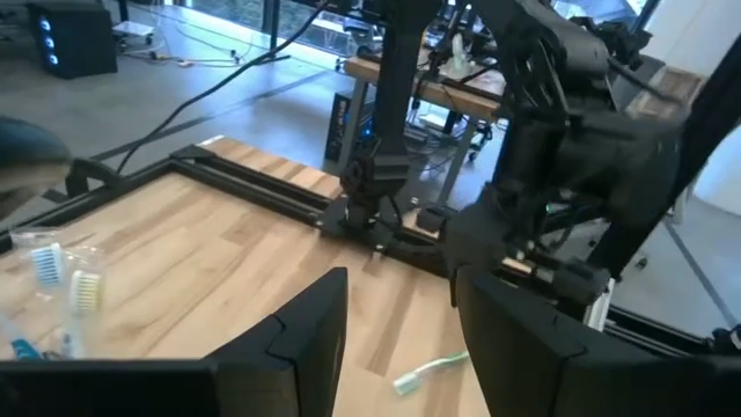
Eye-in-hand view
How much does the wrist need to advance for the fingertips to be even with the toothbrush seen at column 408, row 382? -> About 24.4 centimetres.
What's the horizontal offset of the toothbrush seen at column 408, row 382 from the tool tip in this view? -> 3.0 centimetres right.
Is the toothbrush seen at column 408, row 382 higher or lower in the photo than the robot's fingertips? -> Lower.
